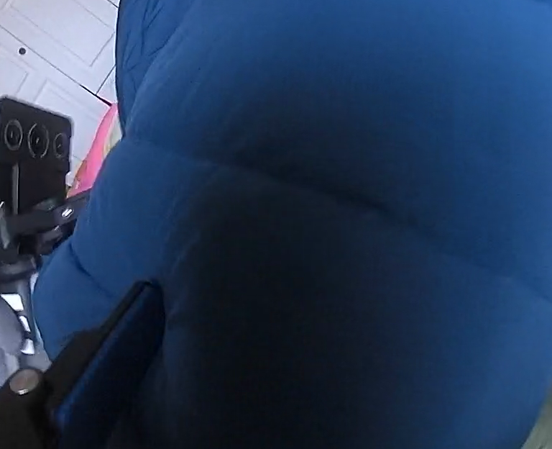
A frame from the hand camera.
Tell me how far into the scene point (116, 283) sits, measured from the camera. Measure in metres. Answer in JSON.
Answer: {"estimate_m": 0.129}
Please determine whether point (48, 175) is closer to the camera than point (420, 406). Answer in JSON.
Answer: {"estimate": false}
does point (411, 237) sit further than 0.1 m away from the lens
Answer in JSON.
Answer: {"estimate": false}
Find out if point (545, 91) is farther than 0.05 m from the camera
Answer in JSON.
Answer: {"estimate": true}
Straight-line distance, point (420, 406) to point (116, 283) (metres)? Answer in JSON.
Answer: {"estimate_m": 0.093}
